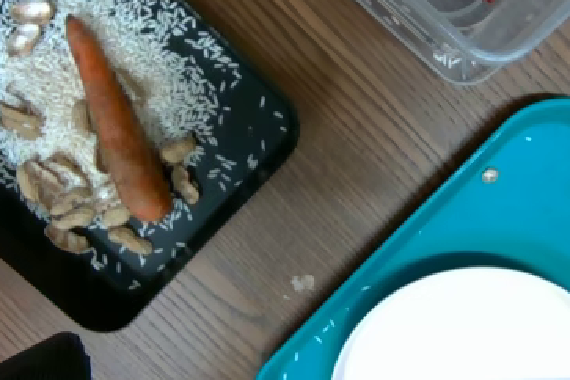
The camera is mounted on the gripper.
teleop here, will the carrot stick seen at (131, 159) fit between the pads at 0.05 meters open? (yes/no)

Yes

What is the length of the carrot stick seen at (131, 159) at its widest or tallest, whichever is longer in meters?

0.131

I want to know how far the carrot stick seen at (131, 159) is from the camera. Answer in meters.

0.299

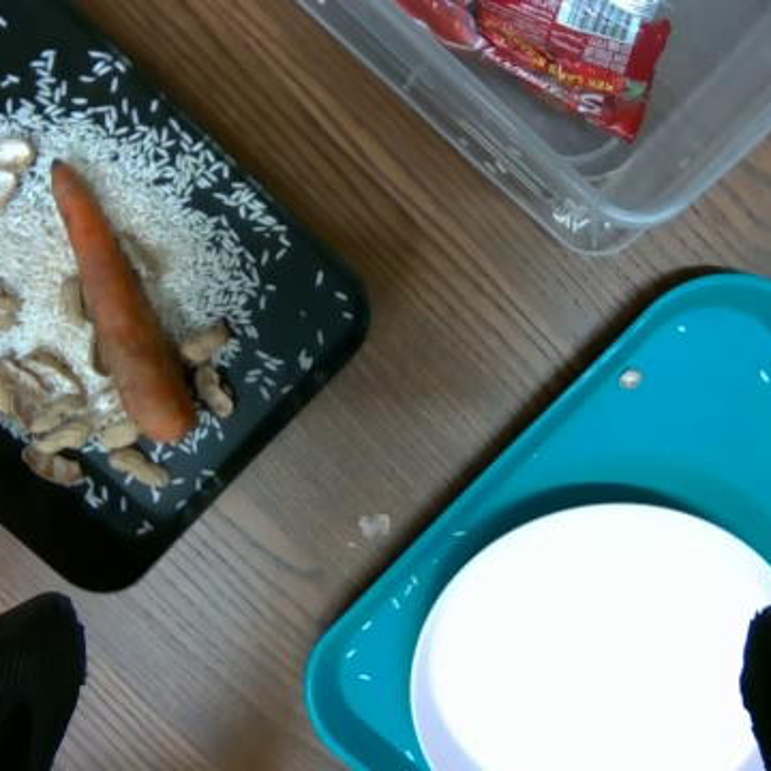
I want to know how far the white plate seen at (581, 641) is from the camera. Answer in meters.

0.333

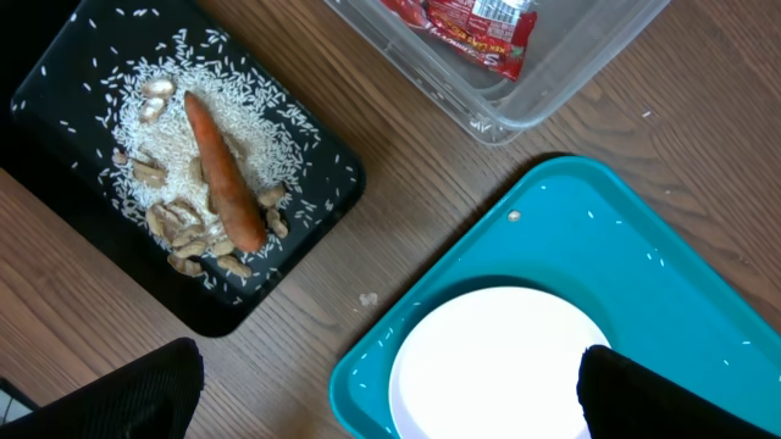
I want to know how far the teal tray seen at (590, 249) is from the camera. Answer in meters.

0.318

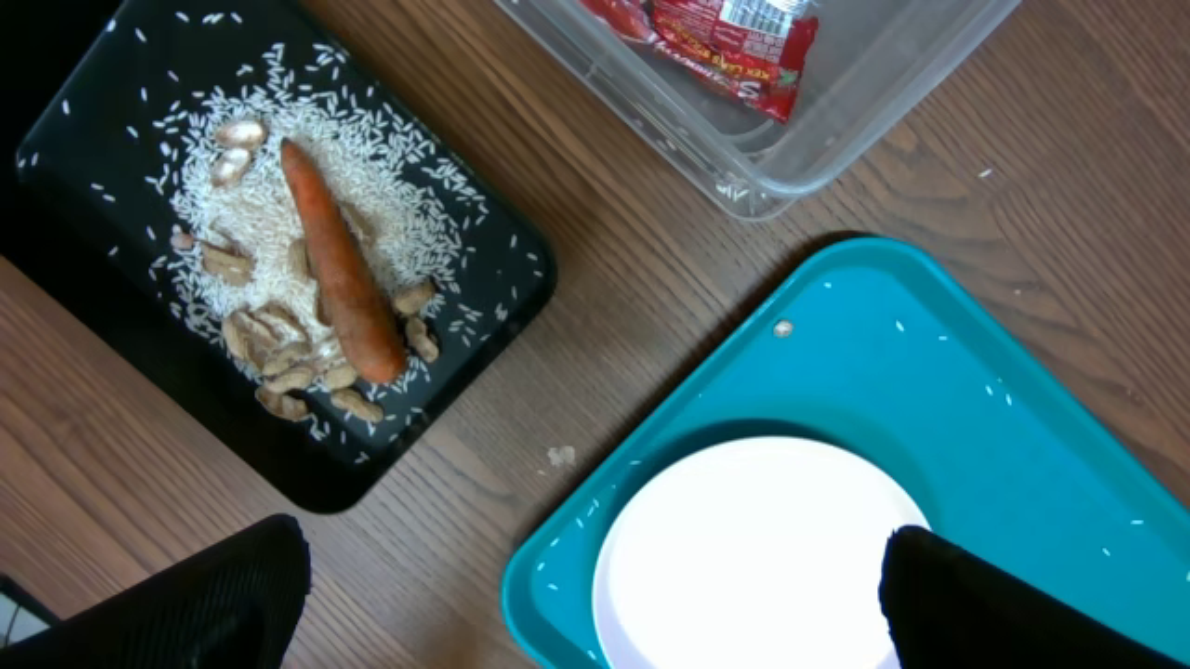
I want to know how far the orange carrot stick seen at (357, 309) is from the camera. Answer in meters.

0.299

